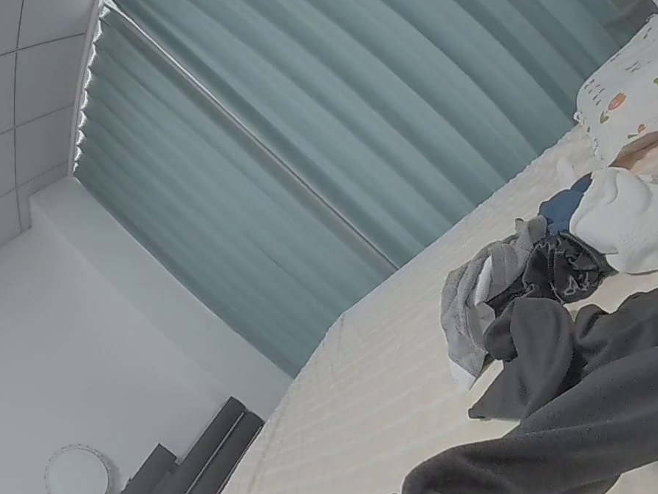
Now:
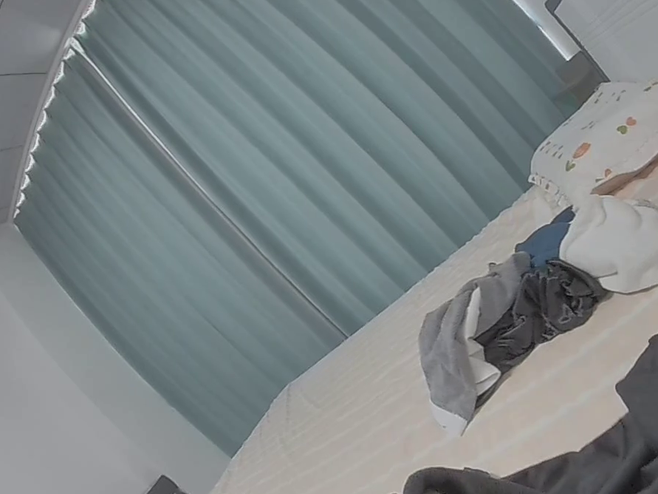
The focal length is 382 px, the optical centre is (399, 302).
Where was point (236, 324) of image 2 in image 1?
[293, 256]
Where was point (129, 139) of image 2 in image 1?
[175, 88]
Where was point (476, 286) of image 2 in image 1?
[489, 254]
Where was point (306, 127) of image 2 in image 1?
[347, 64]
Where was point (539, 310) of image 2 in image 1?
[548, 279]
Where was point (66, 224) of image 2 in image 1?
[124, 172]
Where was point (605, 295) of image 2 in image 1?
[610, 271]
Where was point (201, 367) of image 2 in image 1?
[263, 297]
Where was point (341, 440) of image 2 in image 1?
[378, 377]
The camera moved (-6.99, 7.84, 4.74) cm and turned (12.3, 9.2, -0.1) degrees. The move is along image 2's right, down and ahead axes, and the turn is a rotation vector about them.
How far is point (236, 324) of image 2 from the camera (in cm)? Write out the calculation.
Match in image 1: (293, 256)
Lens distortion: too large to triangulate
Estimated depth: about 225.4 cm
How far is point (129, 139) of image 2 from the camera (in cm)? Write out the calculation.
Match in image 1: (175, 88)
Lens distortion: too large to triangulate
Estimated depth: about 184.5 cm
